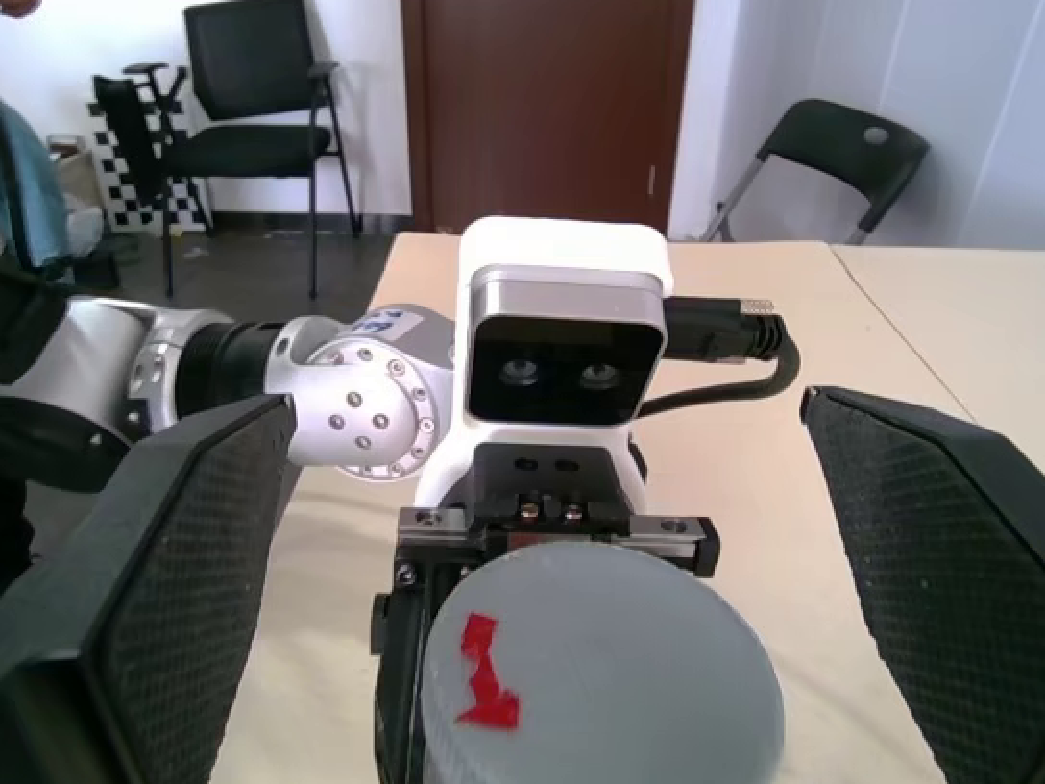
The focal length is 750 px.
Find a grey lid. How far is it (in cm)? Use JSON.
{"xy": [646, 685], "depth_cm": 8.8}
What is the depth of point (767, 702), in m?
0.088
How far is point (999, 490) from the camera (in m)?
0.068
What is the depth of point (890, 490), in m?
0.083
